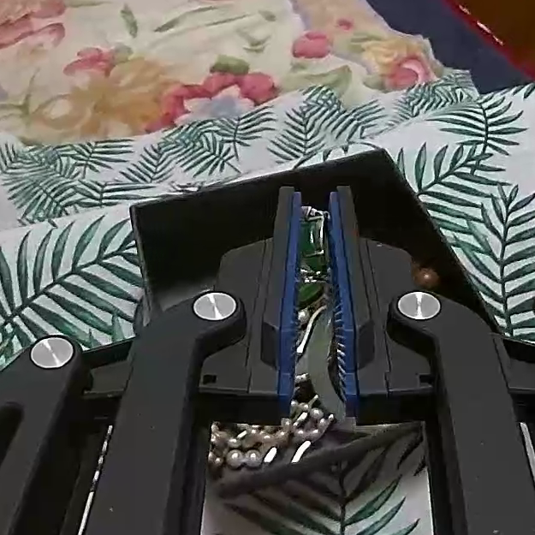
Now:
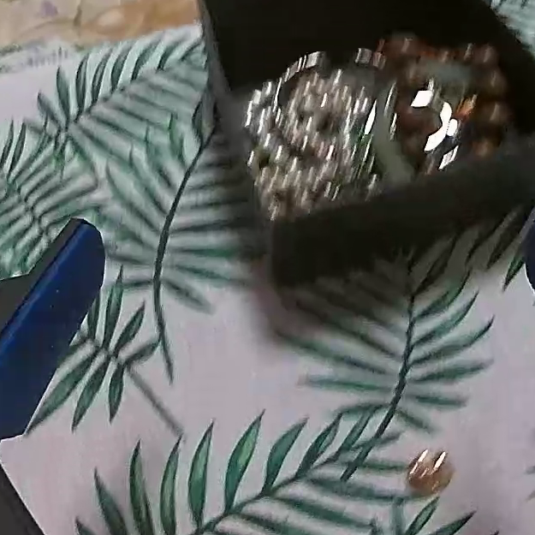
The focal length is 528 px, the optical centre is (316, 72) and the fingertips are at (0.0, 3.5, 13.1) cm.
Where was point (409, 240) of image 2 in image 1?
[341, 458]
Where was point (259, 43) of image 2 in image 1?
[195, 247]
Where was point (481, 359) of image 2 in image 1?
out of view
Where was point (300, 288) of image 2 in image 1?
[241, 497]
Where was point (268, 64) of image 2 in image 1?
[202, 263]
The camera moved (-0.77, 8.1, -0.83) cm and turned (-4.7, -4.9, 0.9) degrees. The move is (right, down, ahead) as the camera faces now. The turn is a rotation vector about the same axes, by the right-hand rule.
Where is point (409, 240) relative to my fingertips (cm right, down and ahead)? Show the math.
Same point in image 1: (341, 458)
Lens distortion: too large to triangulate
Depth by eye ≈ 19.6 cm
Right of the camera ≈ 3.6 cm
Down from the camera ≈ 6.6 cm
From the fingertips = (right, down, depth) - fingertips = (3.6, 6.6, 19.6) - (0.0, 3.5, 13.1) = (3.6, 3.1, 6.5) cm
Would closing now pinch that exact spot? no
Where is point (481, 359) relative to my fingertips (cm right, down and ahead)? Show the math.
Same point in image 1: out of view, so can't triangulate
Depth by eye ≈ 16.9 cm
Right of the camera ≈ 6.2 cm
Down from the camera ≈ 10.7 cm
From the fingertips = (right, down, depth) - fingertips = (6.2, 10.7, 16.9) - (0.0, 3.5, 13.1) = (6.2, 7.2, 3.8) cm
Would closing now pinch that exact spot? no
